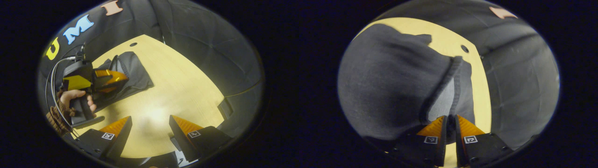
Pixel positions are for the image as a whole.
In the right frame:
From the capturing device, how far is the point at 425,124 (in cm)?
9.7

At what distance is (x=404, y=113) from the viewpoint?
0.083 metres

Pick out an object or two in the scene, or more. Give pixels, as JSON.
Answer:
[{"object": "dark grey jeans", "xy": [387, 81]}, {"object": "wooden table", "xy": [444, 39]}]
